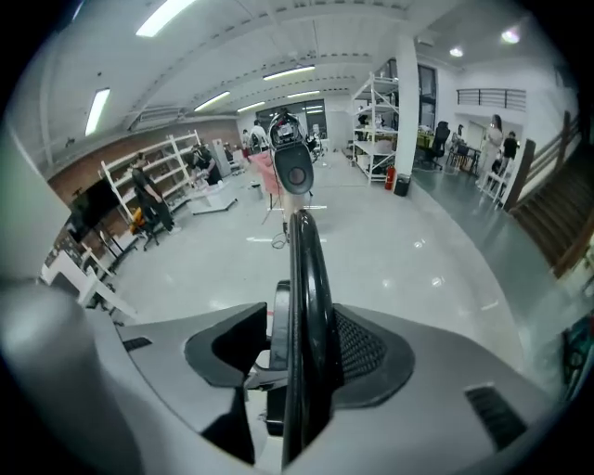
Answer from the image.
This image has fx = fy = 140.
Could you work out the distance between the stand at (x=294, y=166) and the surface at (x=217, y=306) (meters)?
about 1.37 metres

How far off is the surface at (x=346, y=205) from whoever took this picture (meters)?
about 2.04 metres

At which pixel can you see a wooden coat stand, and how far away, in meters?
not in this picture

